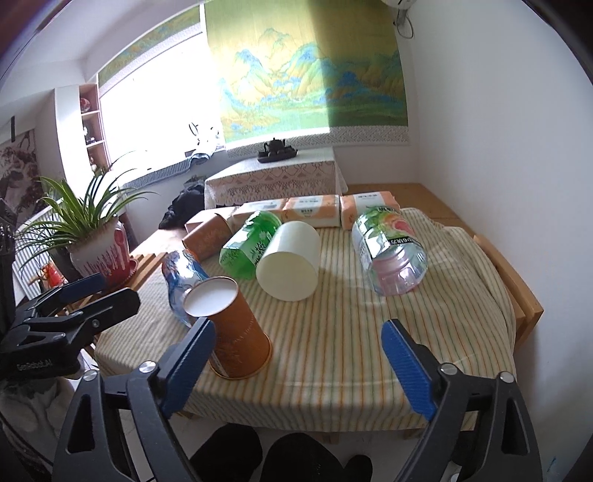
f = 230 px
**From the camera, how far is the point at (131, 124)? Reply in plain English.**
The distance from the camera to the point at (131, 124) is 1.796 m.

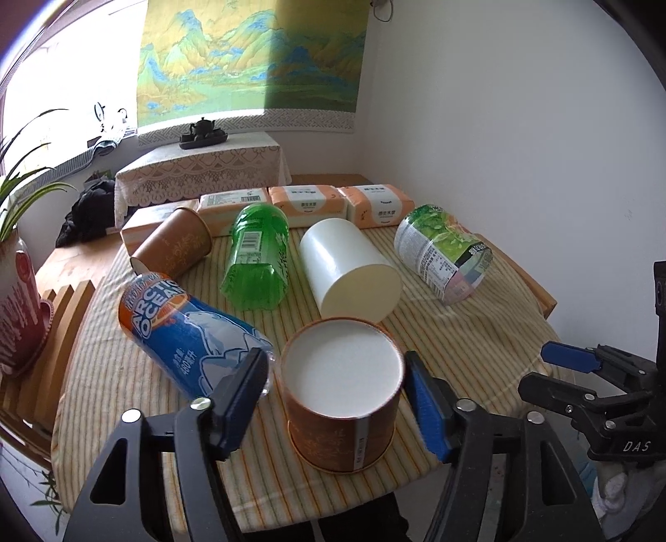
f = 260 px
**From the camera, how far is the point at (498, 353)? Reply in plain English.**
The distance from the camera to the point at (498, 353) is 0.224 m.

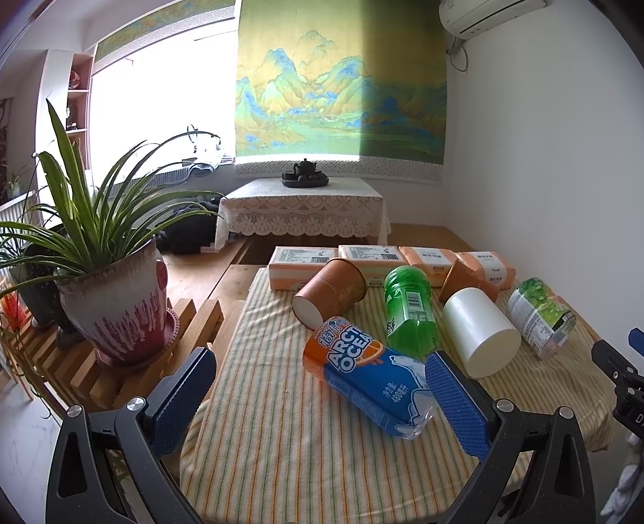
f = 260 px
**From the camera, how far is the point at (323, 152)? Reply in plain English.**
The distance from the camera to the point at (323, 152) is 1.602 m.

